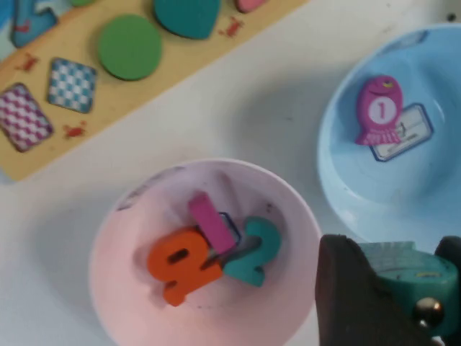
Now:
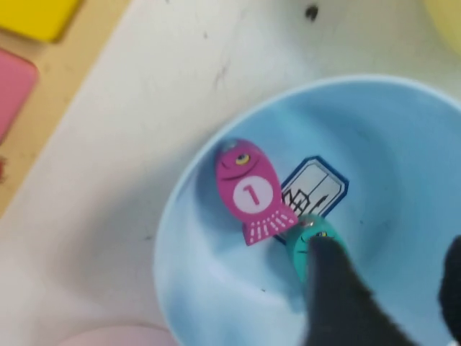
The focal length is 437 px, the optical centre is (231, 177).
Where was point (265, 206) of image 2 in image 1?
[385, 121]
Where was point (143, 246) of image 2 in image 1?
[286, 126]
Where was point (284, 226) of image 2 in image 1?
[391, 141]
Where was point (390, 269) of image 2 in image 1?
[441, 201]
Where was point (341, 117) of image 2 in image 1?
[447, 83]
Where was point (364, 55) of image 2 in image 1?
out of view
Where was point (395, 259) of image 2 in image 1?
[446, 194]
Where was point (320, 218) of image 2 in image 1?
[406, 149]
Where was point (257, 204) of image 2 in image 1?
[381, 118]
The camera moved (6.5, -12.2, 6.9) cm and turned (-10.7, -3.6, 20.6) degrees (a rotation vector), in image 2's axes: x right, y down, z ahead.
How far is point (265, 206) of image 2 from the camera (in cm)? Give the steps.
In image 1: (385, 121)
Lens distortion: small
Without the rotation = (385, 121) rotated by (10.7, 3.6, -20.6) degrees = (378, -27)
Shift in y = -27 − 206 = -233 px
Pixels from centre = -27 − 177 = -204 px
Depth = (focal length × move down − pixels from centre × move ahead) / shift = (437 × (-12.2) − (-204) × 6.9) / (-233) = (-5331.4 − (-1407.6)) / (-233) = -3923.8 / (-233) = 16.8 cm
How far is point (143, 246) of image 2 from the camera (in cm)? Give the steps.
In image 1: (286, 126)
Lens distortion: small
Without the rotation = (286, 126) rotated by (10.7, 3.6, -20.6) degrees = (279, 19)
Shift in y = 19 − 246 = -227 px
Pixels from centre = 19 − 177 = -158 px
Depth = (focal length × move down − pixels from centre × move ahead) / shift = (437 × (-12.2) − (-158) × 6.9) / (-227) = (-5331.4 − (-1090.2)) / (-227) = -4241.2 / (-227) = 18.7 cm
